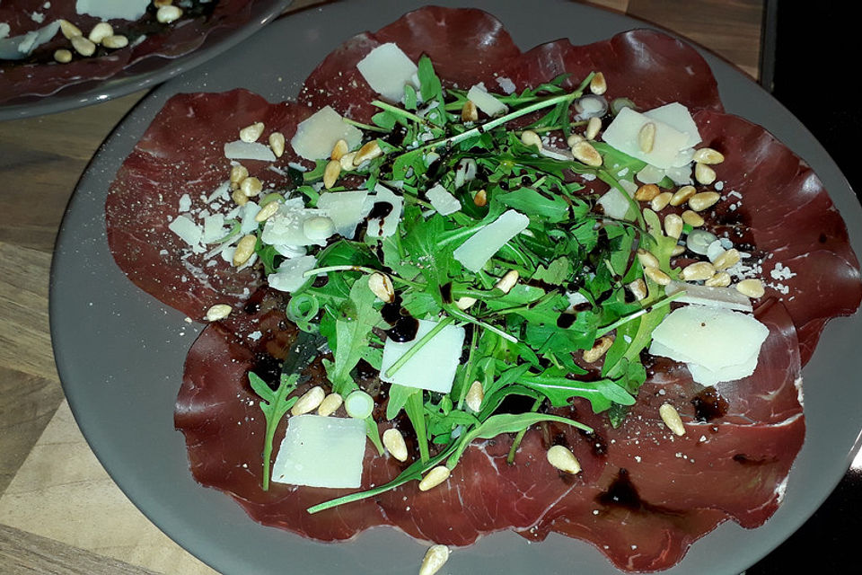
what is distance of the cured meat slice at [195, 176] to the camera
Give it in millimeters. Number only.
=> 452
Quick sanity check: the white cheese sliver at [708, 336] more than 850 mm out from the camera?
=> nope
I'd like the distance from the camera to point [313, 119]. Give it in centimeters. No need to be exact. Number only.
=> 46
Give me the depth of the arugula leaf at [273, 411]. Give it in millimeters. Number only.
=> 408
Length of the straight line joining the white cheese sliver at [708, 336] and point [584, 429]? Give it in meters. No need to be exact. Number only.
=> 0.05
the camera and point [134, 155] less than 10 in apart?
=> nope
